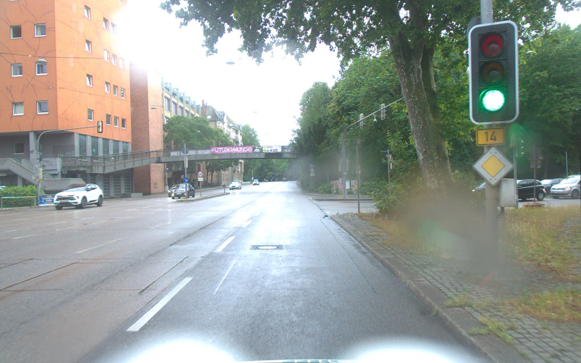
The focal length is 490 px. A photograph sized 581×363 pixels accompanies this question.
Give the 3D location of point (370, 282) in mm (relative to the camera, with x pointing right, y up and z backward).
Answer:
(1165, -1536, -7546)

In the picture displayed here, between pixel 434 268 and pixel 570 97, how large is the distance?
51603 mm

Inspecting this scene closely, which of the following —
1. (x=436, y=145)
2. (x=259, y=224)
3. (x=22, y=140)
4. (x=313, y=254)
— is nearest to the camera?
(x=313, y=254)

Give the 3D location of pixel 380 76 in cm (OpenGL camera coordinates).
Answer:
(883, 1009, -5049)

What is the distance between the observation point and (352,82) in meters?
56.4

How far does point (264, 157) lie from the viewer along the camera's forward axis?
235 feet

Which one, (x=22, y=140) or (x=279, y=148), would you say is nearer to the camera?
(x=22, y=140)

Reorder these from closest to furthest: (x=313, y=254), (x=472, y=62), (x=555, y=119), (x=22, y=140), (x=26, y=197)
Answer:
(x=472, y=62) → (x=313, y=254) → (x=26, y=197) → (x=555, y=119) → (x=22, y=140)

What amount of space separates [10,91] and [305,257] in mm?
53879

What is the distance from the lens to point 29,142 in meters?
55.8

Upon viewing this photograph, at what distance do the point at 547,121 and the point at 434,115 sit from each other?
39.8 metres

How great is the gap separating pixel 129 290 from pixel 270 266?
2760 millimetres

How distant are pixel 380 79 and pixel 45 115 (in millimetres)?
35824

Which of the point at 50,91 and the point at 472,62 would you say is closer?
the point at 472,62

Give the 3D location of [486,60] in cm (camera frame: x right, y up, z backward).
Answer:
(266, 157, -681)

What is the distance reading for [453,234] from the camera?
40.2 ft

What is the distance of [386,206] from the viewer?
59.9ft

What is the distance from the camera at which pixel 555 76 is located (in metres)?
52.7

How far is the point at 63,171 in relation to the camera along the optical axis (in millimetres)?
52526

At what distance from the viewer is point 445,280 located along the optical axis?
6.95 metres

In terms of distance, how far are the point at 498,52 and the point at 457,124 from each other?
554 inches

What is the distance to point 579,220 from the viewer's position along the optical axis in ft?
54.2
